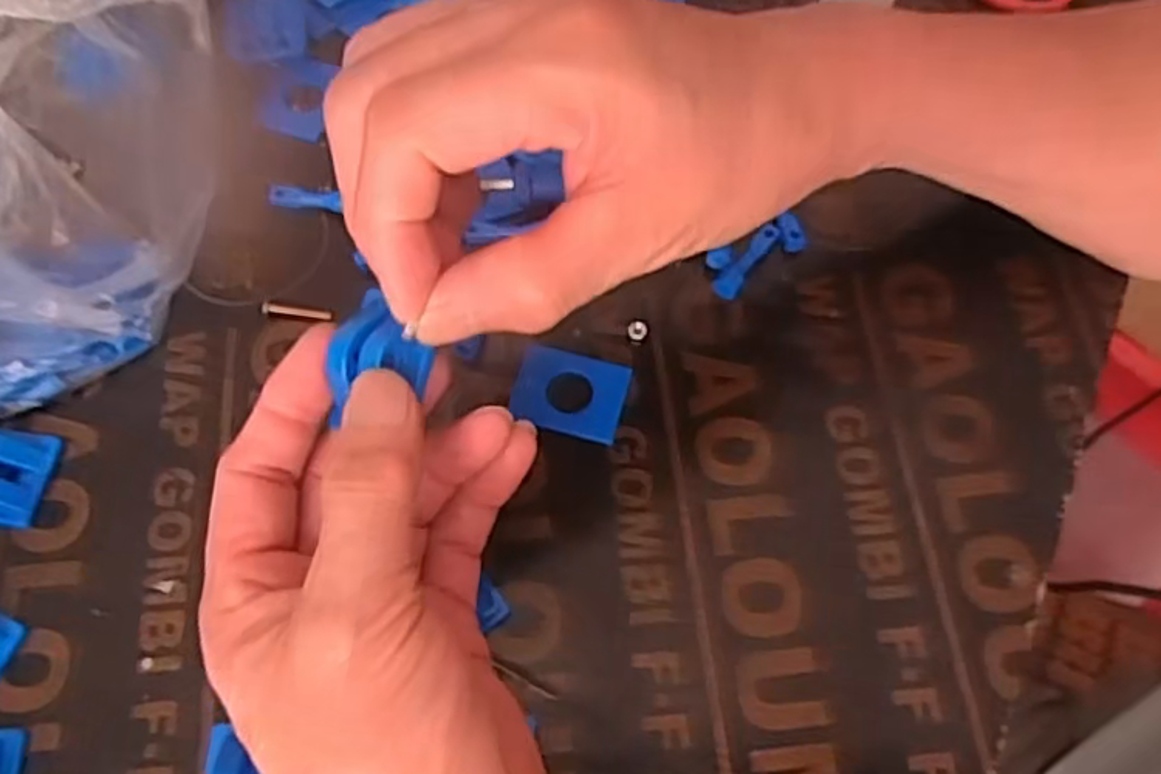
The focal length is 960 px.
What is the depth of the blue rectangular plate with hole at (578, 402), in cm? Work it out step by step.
Endpoints: (514, 381), (624, 408)
Actual size ≈ 4.3 cm
Size in pixels = √((624 − 514)² + (408 − 381)²) = 113 px
Distance from the camera = focal length × actual size / size in pixels = 960 × 4.3 / 113 = 36.5 cm
